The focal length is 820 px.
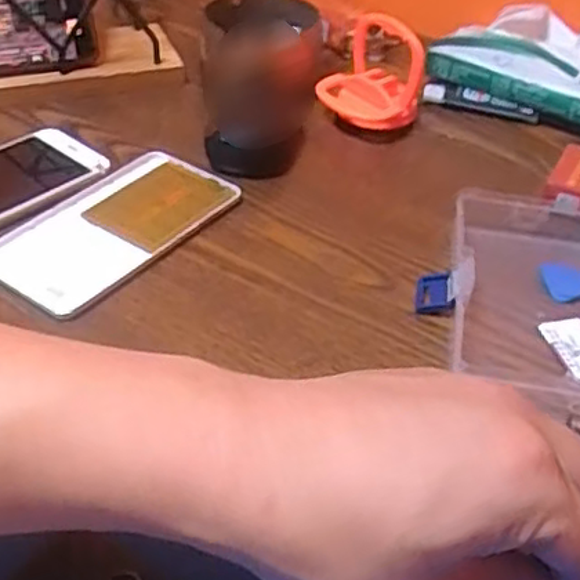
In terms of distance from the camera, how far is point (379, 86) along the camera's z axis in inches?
21.50

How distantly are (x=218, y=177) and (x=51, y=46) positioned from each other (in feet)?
0.559

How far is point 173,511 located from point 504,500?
0.297 feet

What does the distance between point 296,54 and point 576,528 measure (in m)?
0.417

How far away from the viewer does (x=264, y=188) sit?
502 millimetres

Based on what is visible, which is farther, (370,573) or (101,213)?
(101,213)

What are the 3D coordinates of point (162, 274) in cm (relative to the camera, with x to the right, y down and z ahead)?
(-6.7, -0.8, 43.2)

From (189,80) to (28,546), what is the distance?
1.292 ft

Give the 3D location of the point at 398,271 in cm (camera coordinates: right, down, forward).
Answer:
(5.9, -1.0, 45.0)

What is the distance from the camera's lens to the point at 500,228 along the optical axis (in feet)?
1.559

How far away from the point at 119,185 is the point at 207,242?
7.5 cm

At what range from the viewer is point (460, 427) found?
0.235 m

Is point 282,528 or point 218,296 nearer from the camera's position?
point 282,528

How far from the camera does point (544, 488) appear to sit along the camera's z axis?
0.231 m

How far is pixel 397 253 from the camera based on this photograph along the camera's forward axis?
1.516ft

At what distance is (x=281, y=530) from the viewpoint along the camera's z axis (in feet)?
0.739

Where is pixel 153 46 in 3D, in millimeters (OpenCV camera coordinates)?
(-98, -175, 588)

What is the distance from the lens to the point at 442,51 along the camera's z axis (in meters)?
0.599

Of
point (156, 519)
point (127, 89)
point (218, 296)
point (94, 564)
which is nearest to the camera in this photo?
point (156, 519)

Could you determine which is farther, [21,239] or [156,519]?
[21,239]

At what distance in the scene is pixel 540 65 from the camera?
586mm

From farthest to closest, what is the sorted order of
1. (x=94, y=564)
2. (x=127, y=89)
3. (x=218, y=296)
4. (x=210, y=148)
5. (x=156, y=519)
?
1. (x=127, y=89)
2. (x=210, y=148)
3. (x=218, y=296)
4. (x=94, y=564)
5. (x=156, y=519)

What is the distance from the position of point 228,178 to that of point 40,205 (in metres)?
0.115
